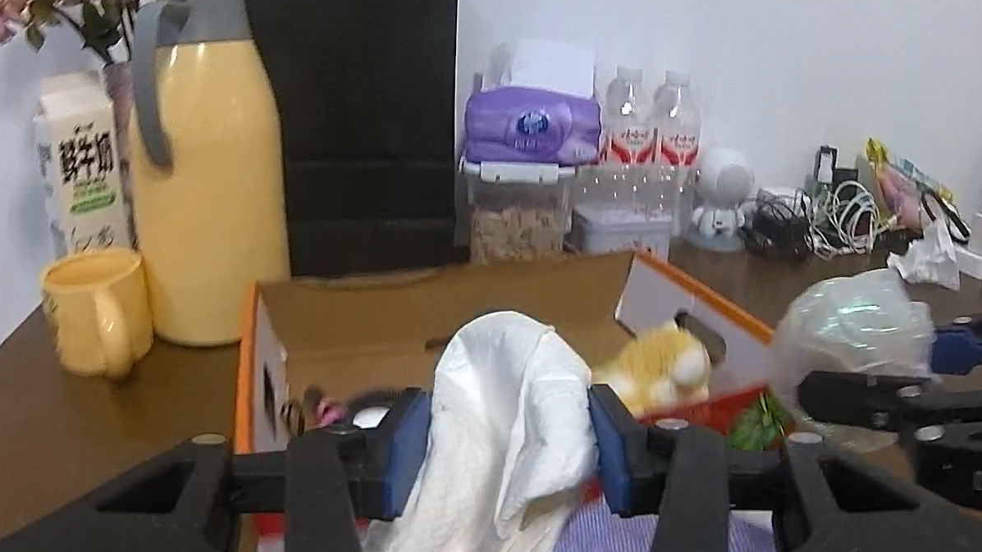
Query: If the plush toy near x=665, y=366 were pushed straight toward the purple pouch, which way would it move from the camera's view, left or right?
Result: Left.
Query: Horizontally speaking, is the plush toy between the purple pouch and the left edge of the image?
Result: No.
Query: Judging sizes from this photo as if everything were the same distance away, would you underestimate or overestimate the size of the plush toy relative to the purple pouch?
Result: Overestimate.
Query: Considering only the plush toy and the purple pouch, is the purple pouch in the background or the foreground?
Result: The background.
